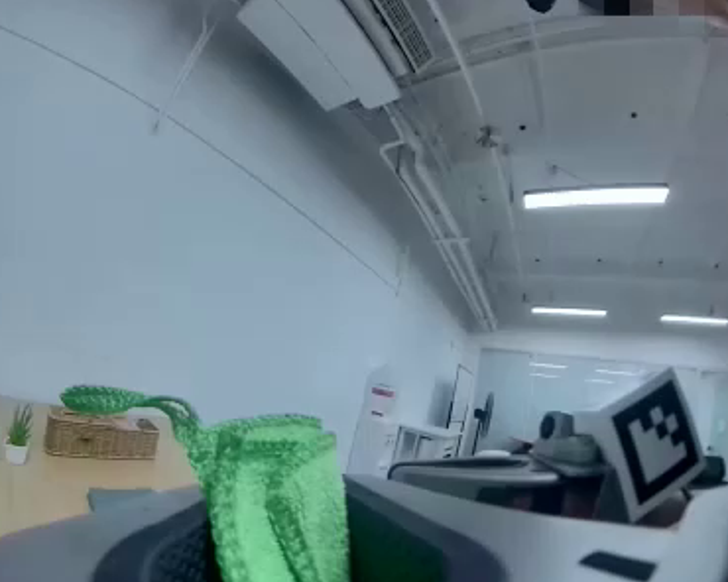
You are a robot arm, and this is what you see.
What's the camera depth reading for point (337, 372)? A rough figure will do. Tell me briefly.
Close to 230 centimetres.
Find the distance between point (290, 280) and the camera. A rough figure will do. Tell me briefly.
Approximately 191 centimetres.
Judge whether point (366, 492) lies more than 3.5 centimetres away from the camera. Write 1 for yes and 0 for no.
1
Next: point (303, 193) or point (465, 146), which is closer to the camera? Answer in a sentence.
Point (303, 193) is nearer the lens.
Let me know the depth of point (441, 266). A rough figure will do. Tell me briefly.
Depth: 448 centimetres.
